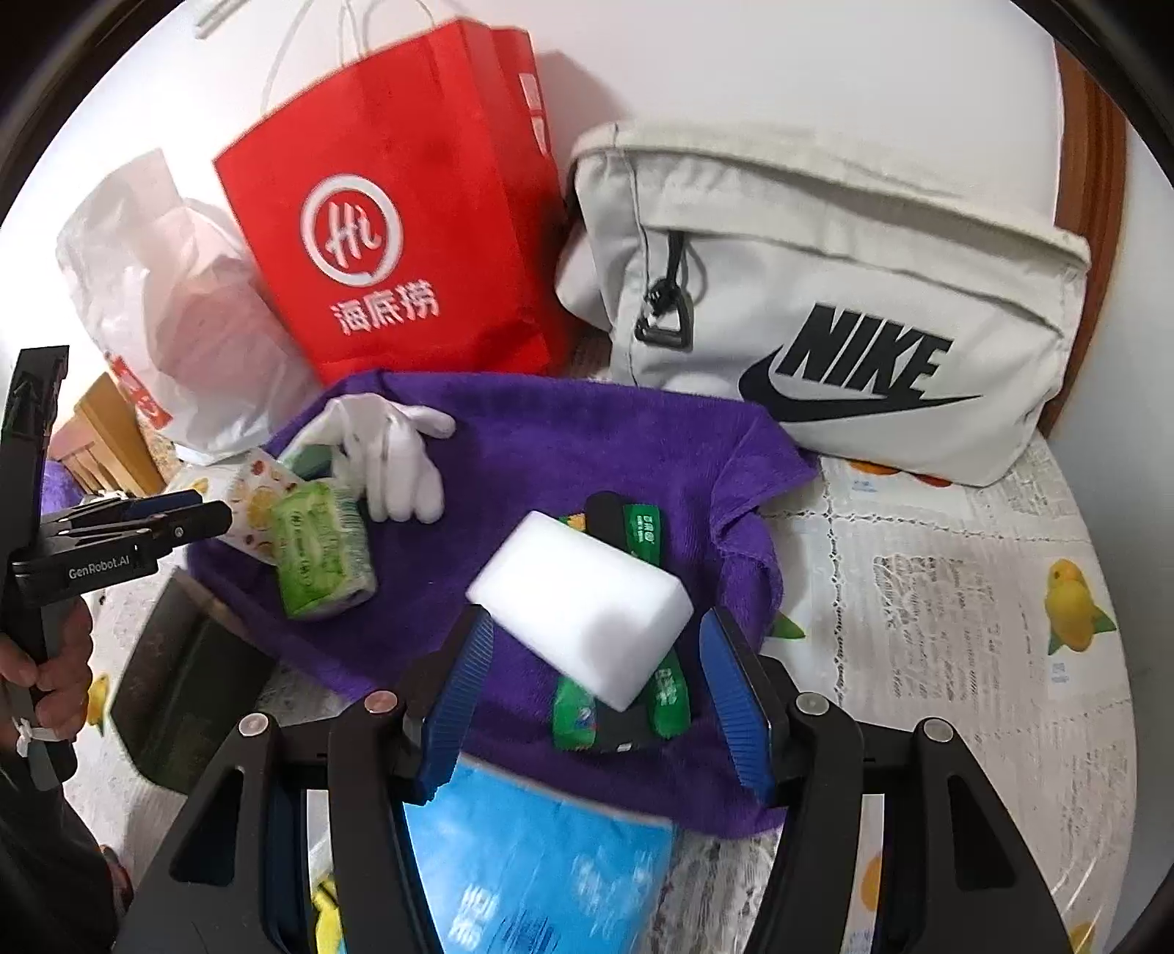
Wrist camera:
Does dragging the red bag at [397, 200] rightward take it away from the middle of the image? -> no
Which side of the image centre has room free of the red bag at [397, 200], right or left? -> right
